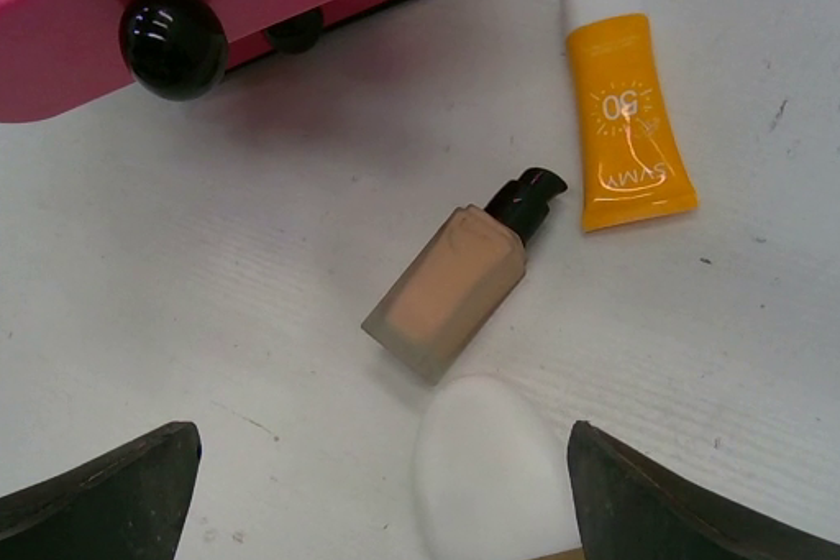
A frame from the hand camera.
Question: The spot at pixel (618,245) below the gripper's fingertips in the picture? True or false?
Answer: False.

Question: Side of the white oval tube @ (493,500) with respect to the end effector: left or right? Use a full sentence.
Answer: To center on the white oval tube @ (493,500), the arm must translate right.

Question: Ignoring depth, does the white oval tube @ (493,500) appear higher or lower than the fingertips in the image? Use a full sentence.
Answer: In the image, the white oval tube @ (493,500) appears lower than the fingertips.

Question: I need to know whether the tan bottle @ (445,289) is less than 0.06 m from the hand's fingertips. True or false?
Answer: false

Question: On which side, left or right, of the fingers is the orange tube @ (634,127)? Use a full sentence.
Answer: Horizontally, the orange tube @ (634,127) is offset from the gripper to the right.

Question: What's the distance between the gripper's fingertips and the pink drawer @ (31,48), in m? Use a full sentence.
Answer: The pink drawer @ (31,48) is located 0.167 m from the end effector's fingertips.

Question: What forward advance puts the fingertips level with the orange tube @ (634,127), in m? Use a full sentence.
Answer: In the pointing direction, the distance still to close between the jaws and the orange tube @ (634,127) is 0.162 m.

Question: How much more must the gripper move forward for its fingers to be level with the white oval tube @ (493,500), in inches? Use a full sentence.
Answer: The fingertips would draw even with the white oval tube @ (493,500) after a forward move of 1.3 in.

